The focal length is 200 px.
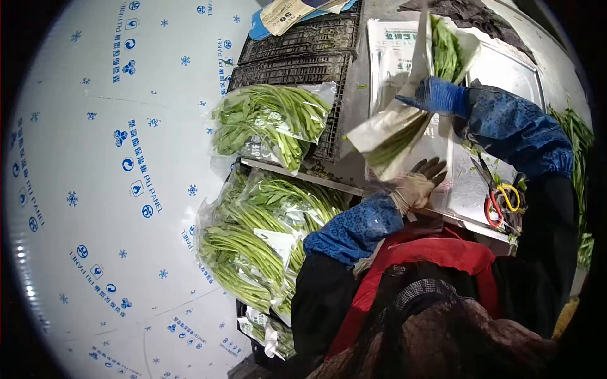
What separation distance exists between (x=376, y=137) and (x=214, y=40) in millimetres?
879

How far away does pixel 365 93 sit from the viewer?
568 millimetres

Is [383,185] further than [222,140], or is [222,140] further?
[222,140]

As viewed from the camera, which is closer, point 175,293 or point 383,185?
point 383,185

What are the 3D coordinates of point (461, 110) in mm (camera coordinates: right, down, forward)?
(283, -141, 240)

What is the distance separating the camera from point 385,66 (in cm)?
51.6

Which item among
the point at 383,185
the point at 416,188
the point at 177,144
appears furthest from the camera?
the point at 177,144

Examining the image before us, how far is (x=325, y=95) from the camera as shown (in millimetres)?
571

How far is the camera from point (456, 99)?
0.789 feet

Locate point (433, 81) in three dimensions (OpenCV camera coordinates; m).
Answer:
(0.249, -0.206, 0.268)

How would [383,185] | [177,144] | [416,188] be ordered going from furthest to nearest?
[177,144]
[383,185]
[416,188]

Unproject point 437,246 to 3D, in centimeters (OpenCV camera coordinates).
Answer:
(21.3, 9.1, 24.5)

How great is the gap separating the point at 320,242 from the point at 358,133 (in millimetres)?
277

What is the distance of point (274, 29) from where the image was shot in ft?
2.125

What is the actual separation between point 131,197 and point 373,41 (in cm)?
107.5

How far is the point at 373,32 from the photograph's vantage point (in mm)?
504

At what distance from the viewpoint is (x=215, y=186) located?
2.964 feet

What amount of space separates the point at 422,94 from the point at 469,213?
38.4 cm

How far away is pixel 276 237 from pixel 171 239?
503 mm

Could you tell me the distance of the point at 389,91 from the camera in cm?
52.3

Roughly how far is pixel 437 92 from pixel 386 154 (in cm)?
22.9

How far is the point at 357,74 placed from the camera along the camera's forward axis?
0.580 meters
